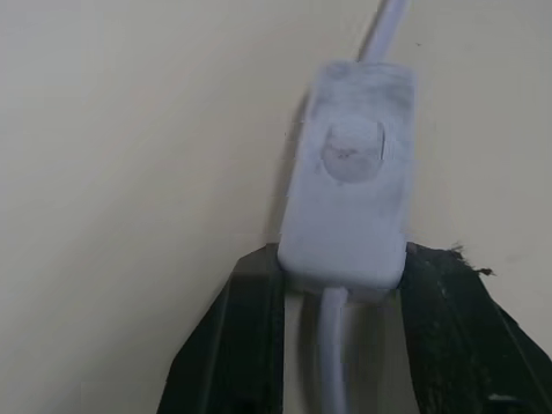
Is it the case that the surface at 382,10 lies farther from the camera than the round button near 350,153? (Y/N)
Y
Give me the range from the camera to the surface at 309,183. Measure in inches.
I'd estimate 3.5 inches.
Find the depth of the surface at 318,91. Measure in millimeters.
Its depth is about 100 millimeters.
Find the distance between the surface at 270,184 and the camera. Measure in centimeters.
Somewhere near 11.6 centimeters.
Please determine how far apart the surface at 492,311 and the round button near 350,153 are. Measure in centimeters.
4.1 centimeters or so.
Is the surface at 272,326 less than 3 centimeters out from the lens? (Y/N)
N
